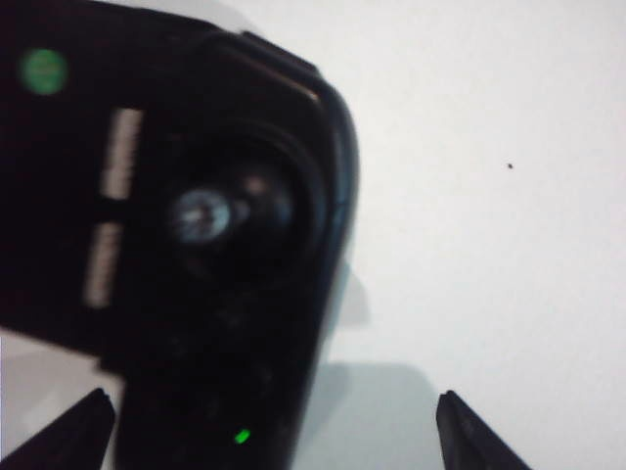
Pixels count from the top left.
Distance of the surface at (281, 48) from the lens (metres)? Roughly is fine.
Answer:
Somewhere near 0.11m.
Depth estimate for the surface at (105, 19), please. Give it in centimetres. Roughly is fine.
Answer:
Depth: 9cm.
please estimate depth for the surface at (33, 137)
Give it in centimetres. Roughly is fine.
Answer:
Roughly 10cm from the viewpoint.
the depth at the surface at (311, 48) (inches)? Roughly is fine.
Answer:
Roughly 4in.
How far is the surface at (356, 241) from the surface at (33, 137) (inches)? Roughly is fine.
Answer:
It's about 3in.
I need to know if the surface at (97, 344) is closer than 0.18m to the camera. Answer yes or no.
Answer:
Yes.
